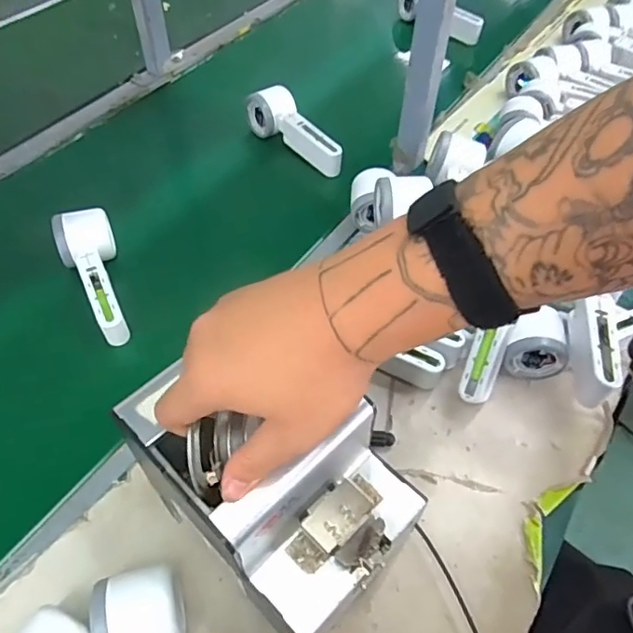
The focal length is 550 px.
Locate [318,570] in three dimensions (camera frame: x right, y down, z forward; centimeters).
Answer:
(0.2, 16.4, 35.3)

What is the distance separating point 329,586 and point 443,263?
0.768 feet

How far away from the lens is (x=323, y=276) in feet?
0.849

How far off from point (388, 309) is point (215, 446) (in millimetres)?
141

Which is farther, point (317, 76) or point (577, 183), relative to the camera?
point (317, 76)

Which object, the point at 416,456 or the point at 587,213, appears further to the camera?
the point at 416,456

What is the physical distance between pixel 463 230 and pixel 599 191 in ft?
0.167

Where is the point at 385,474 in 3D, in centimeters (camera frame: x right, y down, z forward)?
(5.0, 11.4, 39.6)

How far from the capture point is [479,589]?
16.53 inches

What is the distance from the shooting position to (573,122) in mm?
207

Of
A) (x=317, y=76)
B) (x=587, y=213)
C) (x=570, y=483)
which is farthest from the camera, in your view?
(x=317, y=76)

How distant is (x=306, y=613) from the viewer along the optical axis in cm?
33.9

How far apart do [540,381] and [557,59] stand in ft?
1.974

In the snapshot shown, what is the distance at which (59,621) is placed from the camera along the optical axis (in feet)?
1.181

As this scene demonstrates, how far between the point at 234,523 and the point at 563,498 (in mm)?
301

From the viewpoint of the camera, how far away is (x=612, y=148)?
0.635ft

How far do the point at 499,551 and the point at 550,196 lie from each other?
33.3cm

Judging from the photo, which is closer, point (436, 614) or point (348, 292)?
point (348, 292)

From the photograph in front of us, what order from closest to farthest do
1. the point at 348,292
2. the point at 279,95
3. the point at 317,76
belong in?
the point at 348,292 < the point at 279,95 < the point at 317,76

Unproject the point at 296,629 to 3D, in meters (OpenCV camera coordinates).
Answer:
(-0.012, 0.192, 0.334)

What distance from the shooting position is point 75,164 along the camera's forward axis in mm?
922

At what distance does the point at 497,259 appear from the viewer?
0.707 ft

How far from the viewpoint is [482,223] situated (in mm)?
216
